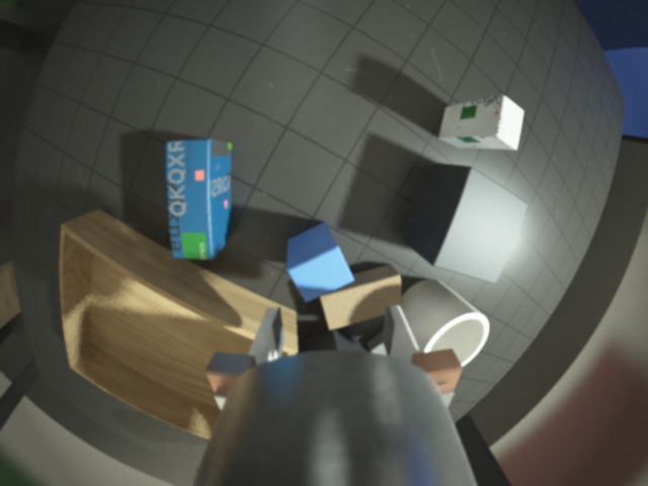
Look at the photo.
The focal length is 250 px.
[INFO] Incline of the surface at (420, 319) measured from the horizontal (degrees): 87 degrees
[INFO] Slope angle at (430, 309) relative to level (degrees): 87 degrees
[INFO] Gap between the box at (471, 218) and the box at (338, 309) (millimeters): 20 millimeters
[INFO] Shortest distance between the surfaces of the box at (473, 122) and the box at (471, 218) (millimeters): 20 millimeters
